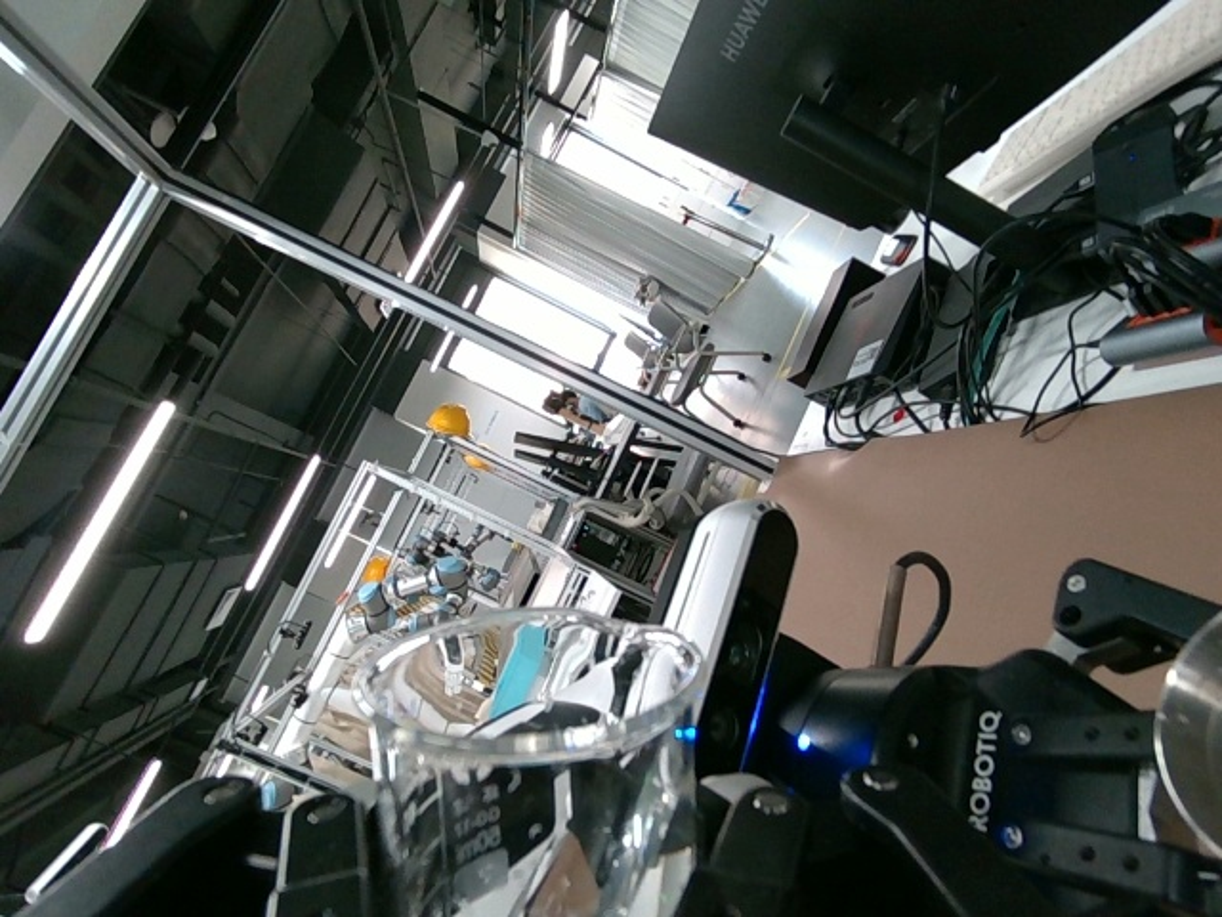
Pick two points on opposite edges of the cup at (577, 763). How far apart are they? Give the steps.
True size ≈ 4.5 cm
Edges: (375, 763), (692, 763)
Apparent size = 692 − 375 = 317 px
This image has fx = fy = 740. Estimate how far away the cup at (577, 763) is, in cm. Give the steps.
Distance = focal length × true size ÷ apparent size = 740 × 4.5 ÷ 317 = 10.5 cm
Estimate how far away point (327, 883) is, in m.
0.089
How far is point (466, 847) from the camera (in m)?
0.093
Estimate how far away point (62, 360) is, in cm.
113.1
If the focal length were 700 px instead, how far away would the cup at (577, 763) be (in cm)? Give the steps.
Distance = focal length × true size ÷ apparent size = 700 × 4.5 ÷ 317 = 9.9 cm
